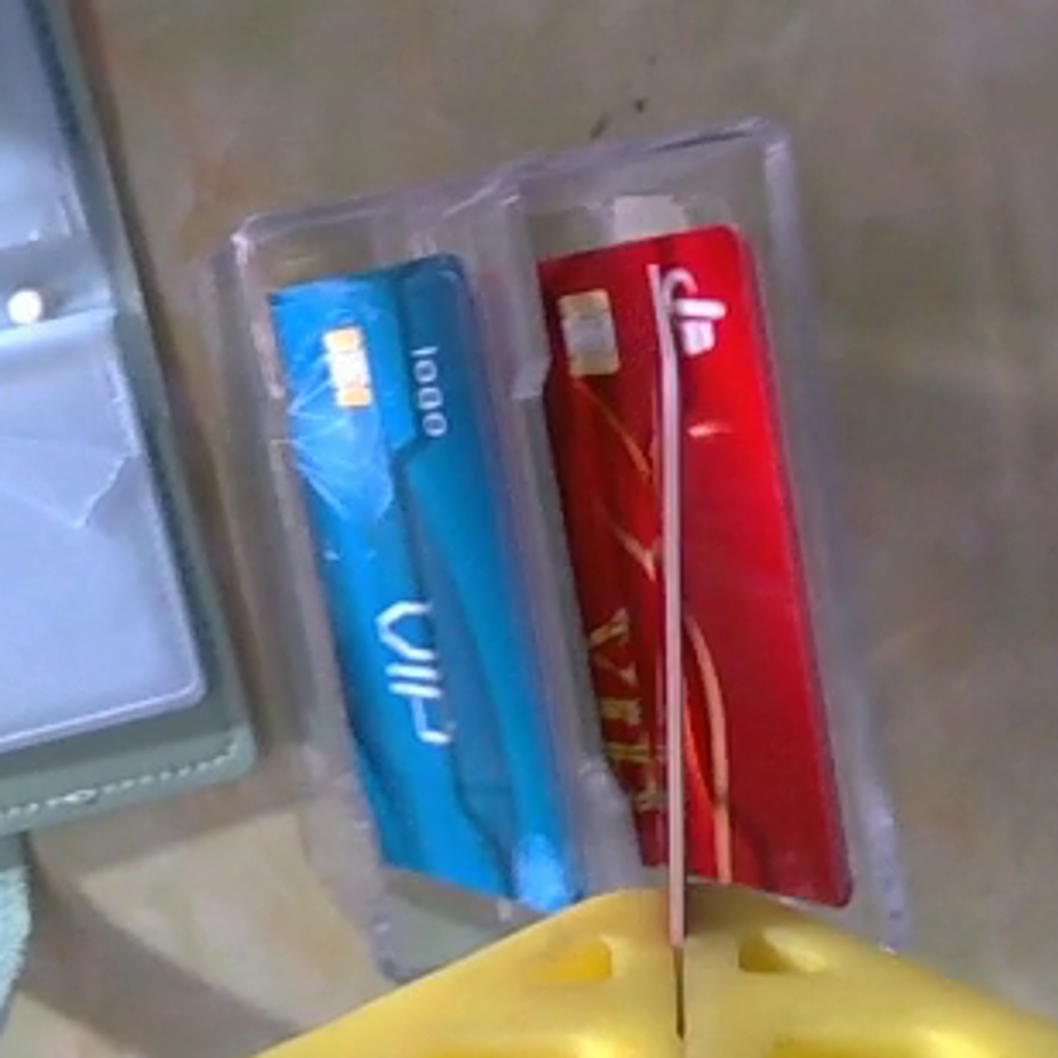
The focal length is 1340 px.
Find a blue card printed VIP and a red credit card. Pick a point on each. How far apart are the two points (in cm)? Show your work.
Blue card printed VIP: at (393, 444), depth ≈ 18.1 cm
Red credit card: at (753, 757), depth ≈ 17.0 cm
Offset in the image plane ≈ 6.2 cm
Depth offset = 18.1 - 17.0 = 1.1 cm
Straight-line distance = √(offset in the image plane² + depth offset²) = √(6.2² + 1.1²) = 6.3 cm
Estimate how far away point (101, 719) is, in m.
0.207
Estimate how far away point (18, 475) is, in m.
0.203
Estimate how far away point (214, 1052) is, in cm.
22.2
